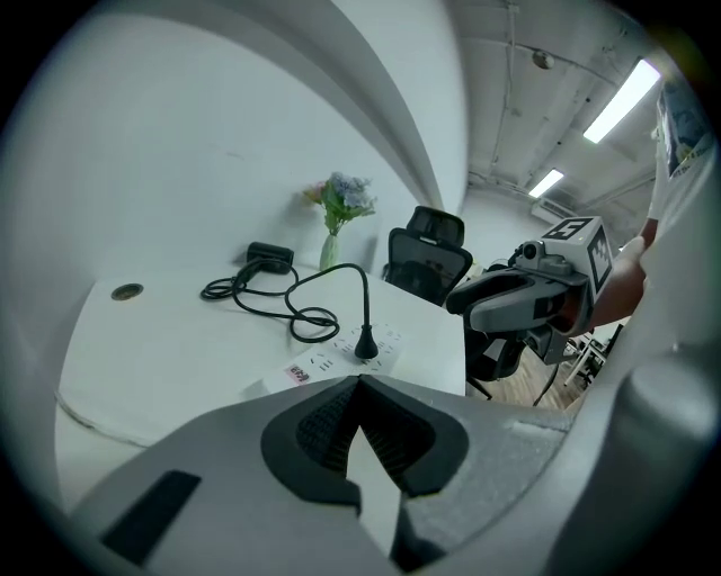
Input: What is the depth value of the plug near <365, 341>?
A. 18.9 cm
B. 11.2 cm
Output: A
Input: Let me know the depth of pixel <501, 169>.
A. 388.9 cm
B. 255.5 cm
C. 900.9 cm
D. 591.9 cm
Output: B
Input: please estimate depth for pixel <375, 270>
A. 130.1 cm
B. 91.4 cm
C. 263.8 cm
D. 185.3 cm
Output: A
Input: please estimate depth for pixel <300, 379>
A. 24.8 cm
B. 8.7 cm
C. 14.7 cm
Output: C
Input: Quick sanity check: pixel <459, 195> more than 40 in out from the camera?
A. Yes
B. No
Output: A
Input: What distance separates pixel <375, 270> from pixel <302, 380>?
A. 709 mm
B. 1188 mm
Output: B
